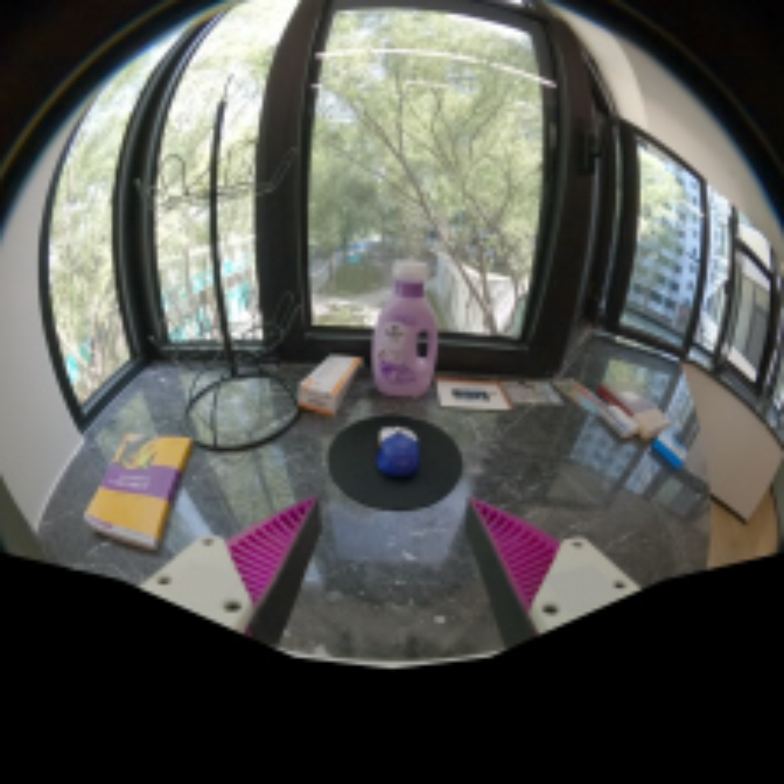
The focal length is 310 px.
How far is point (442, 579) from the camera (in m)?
0.31
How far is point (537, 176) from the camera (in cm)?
52.5
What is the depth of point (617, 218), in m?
0.90
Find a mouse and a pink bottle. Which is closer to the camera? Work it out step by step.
Mouse: at (397, 446), depth ≈ 44.1 cm
Pink bottle: at (397, 369), depth ≈ 60.5 cm
Comparison: 44.1 < 60.5
Closer: mouse
